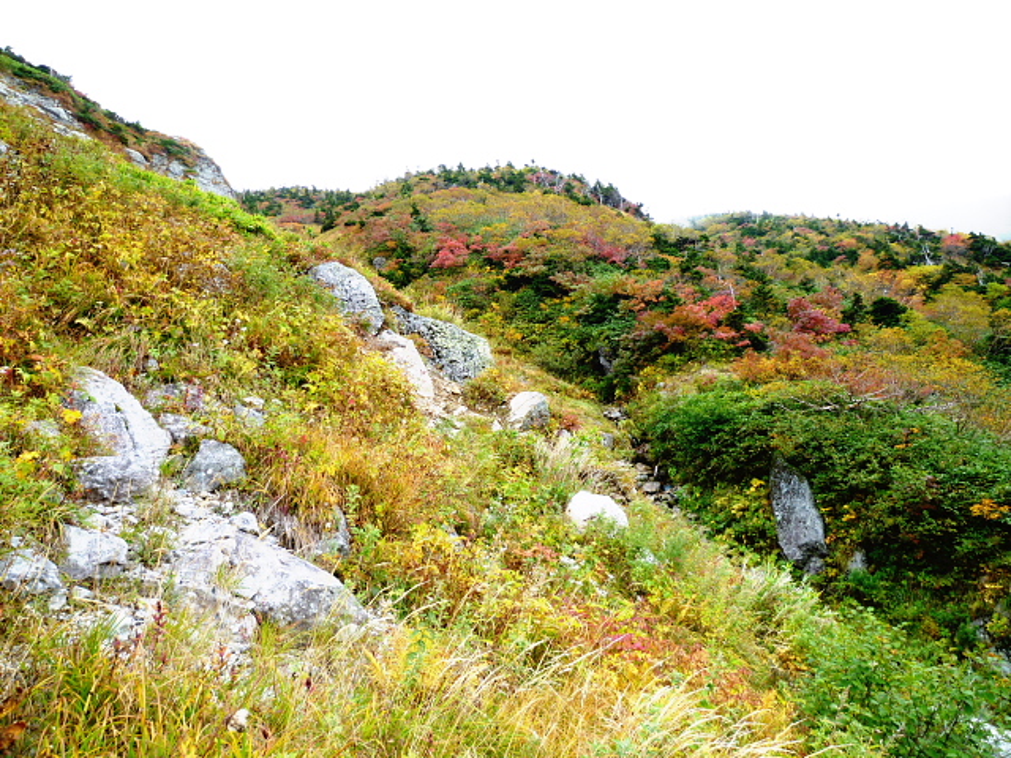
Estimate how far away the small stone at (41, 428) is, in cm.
250.4
